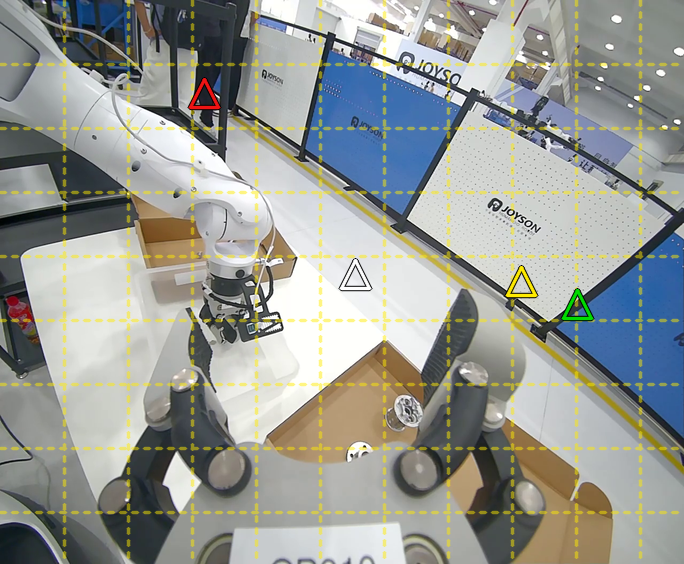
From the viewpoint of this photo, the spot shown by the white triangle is 1.70m away.
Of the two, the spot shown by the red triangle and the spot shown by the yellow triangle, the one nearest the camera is the spot shown by the yellow triangle.
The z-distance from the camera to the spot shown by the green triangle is 1.55m.
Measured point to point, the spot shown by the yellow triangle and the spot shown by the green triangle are 0.34m apart.
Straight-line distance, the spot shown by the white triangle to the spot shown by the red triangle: 2.29m.
